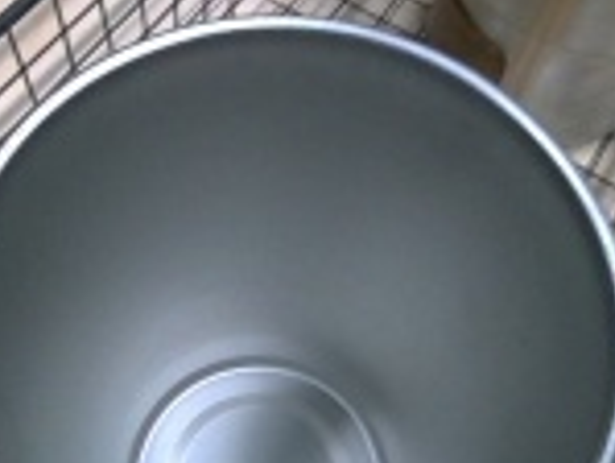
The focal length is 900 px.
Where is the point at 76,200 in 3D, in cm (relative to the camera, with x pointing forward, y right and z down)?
(13.7, -3.6, -0.5)

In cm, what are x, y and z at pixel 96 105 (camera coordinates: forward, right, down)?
(12.8, -3.1, -1.8)

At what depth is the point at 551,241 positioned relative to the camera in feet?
0.419

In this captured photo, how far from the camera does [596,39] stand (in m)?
0.211

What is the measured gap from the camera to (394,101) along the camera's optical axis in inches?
5.42

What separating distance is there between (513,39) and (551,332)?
11.2 cm

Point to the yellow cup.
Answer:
(286, 353)

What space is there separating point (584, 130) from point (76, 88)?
170 millimetres

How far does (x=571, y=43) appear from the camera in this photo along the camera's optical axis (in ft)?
0.703

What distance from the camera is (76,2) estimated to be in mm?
277

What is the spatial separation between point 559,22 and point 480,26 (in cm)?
2.4

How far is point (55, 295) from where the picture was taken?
0.143 meters

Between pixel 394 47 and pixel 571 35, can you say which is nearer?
pixel 394 47

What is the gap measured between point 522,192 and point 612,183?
0.450ft

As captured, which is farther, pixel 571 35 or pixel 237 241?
pixel 571 35

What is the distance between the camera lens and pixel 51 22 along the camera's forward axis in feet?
0.895

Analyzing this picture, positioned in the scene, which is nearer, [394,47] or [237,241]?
[394,47]

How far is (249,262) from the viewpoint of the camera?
0.575 ft
